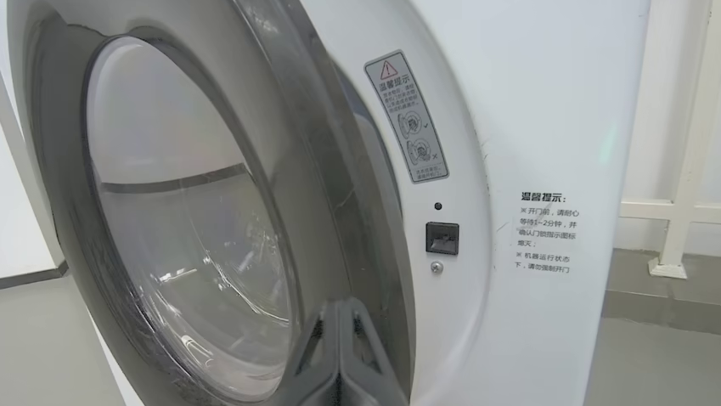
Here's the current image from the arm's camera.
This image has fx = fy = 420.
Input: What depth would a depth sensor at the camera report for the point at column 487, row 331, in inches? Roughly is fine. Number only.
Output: 11
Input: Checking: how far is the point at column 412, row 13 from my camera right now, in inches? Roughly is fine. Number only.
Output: 10
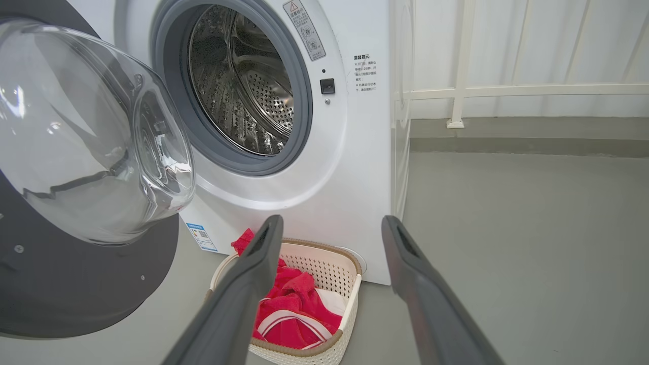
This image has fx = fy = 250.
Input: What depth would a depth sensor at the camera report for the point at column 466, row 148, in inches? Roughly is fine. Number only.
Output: 45
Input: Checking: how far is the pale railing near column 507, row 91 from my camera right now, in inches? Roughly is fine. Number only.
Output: 42
